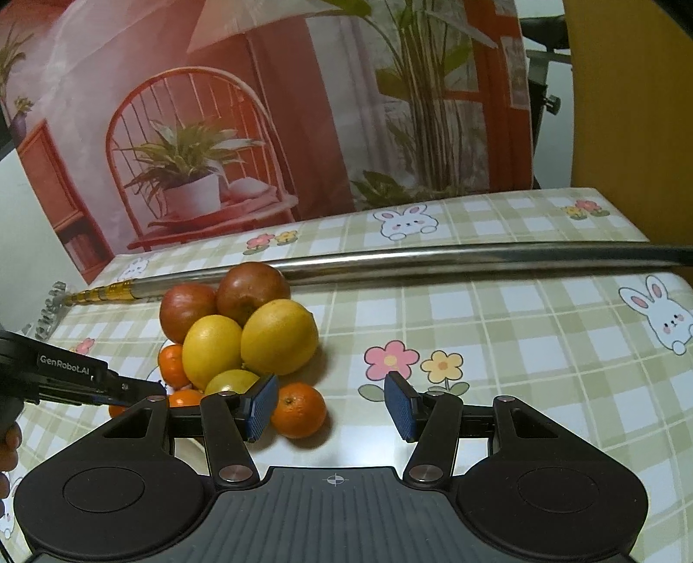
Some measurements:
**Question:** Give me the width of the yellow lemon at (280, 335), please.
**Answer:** Around 5.8 centimeters across.

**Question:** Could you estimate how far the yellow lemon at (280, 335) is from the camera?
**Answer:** About 22.9 centimeters from the camera.

